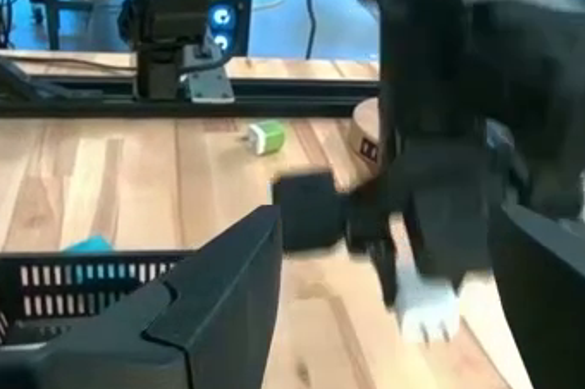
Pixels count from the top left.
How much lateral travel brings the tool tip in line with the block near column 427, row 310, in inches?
right by 1.6 inches
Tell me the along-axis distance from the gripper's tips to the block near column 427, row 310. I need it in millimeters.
approx. 194 millimeters
